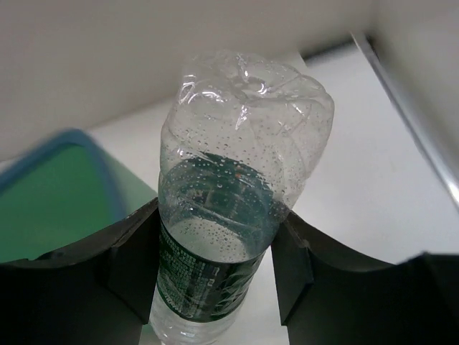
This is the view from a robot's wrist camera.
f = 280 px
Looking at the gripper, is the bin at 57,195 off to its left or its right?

Left.

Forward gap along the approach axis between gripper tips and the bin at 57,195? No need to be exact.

~0.13 m.

